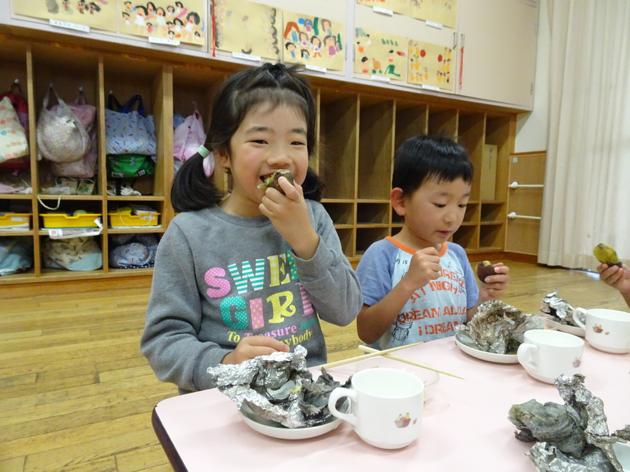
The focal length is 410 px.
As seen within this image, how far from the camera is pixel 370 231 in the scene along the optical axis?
3.82m

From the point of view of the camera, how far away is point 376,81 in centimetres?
315

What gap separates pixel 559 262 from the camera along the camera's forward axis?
3.72m

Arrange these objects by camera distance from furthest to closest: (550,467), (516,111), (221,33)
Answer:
(516,111), (221,33), (550,467)

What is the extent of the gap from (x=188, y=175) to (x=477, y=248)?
383cm

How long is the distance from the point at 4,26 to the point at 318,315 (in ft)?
8.01

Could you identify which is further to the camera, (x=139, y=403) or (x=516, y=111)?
(x=516, y=111)

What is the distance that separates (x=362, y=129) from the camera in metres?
3.99

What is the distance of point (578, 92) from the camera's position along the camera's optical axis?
3.57 metres

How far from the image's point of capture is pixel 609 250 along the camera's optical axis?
3.25ft

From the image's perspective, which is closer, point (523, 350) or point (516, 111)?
point (523, 350)

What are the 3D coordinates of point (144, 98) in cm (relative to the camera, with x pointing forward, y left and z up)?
(312, 128, 104)

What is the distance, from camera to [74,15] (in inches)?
87.8

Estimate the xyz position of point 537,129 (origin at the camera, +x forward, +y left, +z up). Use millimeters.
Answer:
(4070, -2179, 1042)

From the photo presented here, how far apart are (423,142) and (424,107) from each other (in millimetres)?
2904

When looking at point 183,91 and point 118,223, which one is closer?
point 118,223

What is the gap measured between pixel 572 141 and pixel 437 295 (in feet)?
11.0

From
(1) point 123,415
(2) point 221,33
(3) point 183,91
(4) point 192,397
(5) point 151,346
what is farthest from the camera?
(3) point 183,91

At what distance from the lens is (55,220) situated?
99.2 inches

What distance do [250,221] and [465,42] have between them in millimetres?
3503

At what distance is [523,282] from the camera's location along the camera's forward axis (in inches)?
123

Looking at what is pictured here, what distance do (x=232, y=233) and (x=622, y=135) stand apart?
371 cm

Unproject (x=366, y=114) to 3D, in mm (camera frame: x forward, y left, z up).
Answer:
(3904, -489, 1142)
